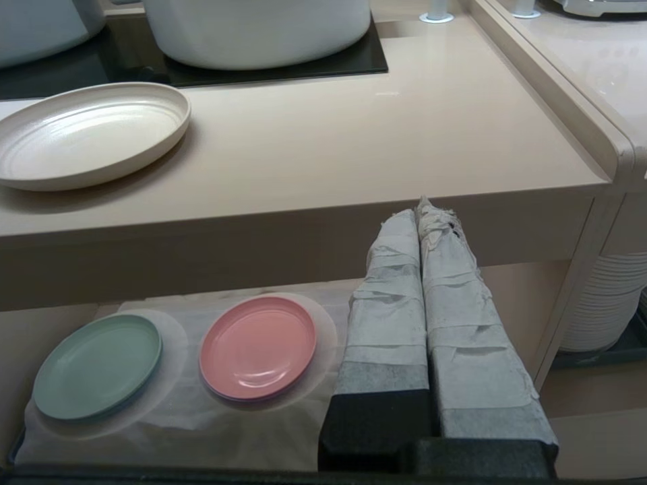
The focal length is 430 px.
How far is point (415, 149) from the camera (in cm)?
41.4
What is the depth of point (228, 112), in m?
0.48
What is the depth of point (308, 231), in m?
0.37
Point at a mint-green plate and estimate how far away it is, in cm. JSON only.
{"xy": [99, 366], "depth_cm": 72.1}
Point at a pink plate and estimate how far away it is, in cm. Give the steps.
Location: (257, 347)
Edges: (203, 375), (312, 321)
Span in the image = sqrt((312 - 203)^2 + (375 - 321)^2) = 122 px
Actual span: about 19.2 cm
Depth = focal length * actual span / span in the image = 430 * 19.2 / 122 = 67.7 cm
